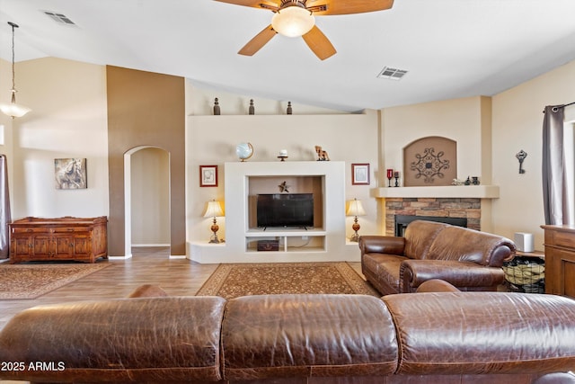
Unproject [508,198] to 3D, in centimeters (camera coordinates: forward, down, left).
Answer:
(416, 9, -333)

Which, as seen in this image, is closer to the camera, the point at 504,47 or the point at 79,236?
the point at 504,47

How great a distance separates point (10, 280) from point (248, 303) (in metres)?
5.14

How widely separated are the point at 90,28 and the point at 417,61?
14.9 ft

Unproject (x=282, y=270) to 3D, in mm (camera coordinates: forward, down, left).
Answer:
(4434, 1251, 79)

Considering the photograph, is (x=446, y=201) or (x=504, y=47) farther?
(x=446, y=201)

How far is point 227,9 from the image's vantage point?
2.98 metres

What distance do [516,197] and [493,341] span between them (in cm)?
426

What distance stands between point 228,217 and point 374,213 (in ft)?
9.18

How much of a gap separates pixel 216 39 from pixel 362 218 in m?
3.91

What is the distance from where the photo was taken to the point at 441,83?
408 centimetres

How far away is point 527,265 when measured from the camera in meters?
3.35

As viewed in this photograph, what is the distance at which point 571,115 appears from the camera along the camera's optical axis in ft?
10.5

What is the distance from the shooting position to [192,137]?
543cm

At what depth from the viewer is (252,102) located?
5.61m

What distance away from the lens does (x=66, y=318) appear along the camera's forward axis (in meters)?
0.83

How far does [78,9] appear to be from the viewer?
3.53 m

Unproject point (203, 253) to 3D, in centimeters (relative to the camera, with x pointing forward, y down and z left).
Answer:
(500, 110, 151)

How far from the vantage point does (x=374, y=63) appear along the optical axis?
3.69 meters

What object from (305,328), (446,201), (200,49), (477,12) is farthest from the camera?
(446,201)

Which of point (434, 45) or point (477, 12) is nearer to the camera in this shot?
point (477, 12)

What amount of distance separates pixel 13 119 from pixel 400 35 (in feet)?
23.1

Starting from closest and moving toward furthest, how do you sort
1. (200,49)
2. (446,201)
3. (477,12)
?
(477,12), (200,49), (446,201)
